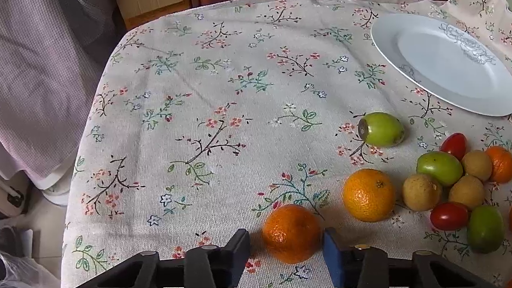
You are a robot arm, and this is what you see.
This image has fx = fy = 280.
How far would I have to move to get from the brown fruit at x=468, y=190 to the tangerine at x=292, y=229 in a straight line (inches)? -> About 5.0 in
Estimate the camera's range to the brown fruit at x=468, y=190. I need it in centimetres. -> About 16.7 cm
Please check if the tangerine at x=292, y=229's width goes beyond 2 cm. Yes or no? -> Yes
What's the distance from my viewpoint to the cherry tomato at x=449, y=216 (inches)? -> About 6.3 in
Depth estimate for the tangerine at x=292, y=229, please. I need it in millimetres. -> About 146 mm
